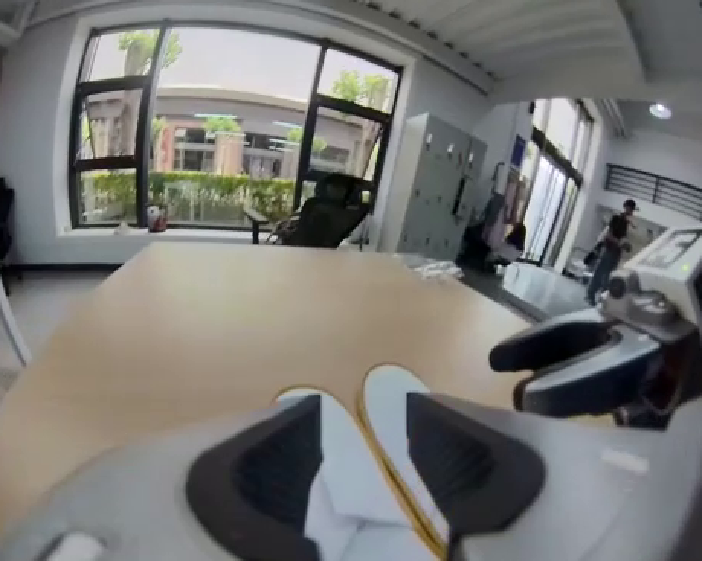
the spot at (321, 174) depth: 2.4 m
the spot at (554, 182) or the spot at (241, 275) farther away: the spot at (554, 182)
Euclidean distance the spot at (176, 253) to the spot at (321, 174): 2.1 m
less depth (the spot at (176, 253) vs the spot at (417, 173)): the spot at (176, 253)
